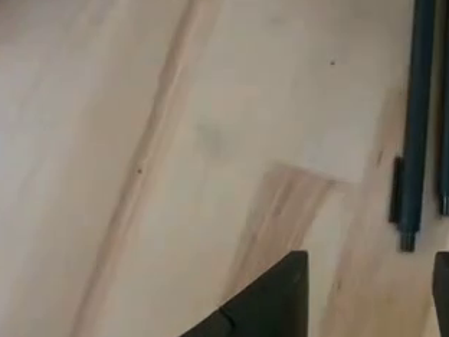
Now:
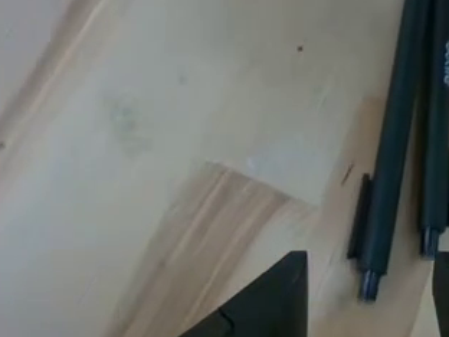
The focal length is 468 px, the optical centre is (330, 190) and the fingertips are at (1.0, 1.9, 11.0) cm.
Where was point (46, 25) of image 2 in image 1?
[153, 76]
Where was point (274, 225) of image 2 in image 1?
[328, 203]
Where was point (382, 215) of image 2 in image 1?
[411, 188]
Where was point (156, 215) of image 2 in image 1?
[244, 205]
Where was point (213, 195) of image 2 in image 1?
[282, 186]
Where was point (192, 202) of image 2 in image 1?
[268, 193]
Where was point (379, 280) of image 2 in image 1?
[414, 235]
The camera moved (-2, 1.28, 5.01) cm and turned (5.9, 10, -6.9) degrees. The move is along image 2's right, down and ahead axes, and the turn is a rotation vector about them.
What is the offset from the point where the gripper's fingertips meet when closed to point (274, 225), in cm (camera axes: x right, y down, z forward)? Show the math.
In image 1: (328, 203)
Lens distortion: small
With the camera's turn undone = (328, 203) rotated by (-5.9, -10, 6.9) degrees = (241, 247)
Shift in x = 241 - 274 = -33 px
Pixels from centre = 241 - 330 = -89 px
Depth = (focal length * move right - pixels from centre * move ahead) / shift = (468 * (-2) - (-89) * 5.01) / (-33) = (-936 - (-445.89)) / (-33) = -490.11 / (-33) = 14.9 cm
Right of the camera = (x - centre x) * depth / focal length = (274 - 330) * 14.9 / 468 = -1.8 cm
Down from the camera = (y - centre y) * depth / focal length = (225 - 190) * 14.9 / 468 = 1.1 cm
Offset = (right, down, depth) - fingertips = (-1.8, 1.1, 14.9) - (1.0, 1.9, 11.0) = (-2.8, -0.8, 3.9) cm
Would the fingertips close on that exact spot? no
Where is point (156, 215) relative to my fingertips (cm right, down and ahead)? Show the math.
In image 1: (244, 205)
Lens distortion: small
With the camera's turn undone = (244, 205) rotated by (-5.9, -10, 6.9) degrees = (151, 239)
Shift in y = 239 - 215 = 24 px
Pixels from centre = 239 - 190 = 49 px
Depth = (focal length * move down - pixels from centre * move ahead) / shift = (468 * 1.28 - 49 * 5.01) / 24 = (599.04 - 245.49) / 24 = 353.55 / 24 = 14.7 cm
Right of the camera = (x - centre x) * depth / focal length = (156 - 330) * 14.7 / 468 = -5.5 cm
Down from the camera = (y - centre y) * depth / focal length = (215 - 190) * 14.7 / 468 = 0.8 cm
Offset = (right, down, depth) - fingertips = (-5.5, 0.8, 14.7) - (1.0, 1.9, 11.0) = (-6.5, -1.1, 3.7) cm
Would the fingertips close on that exact spot? no
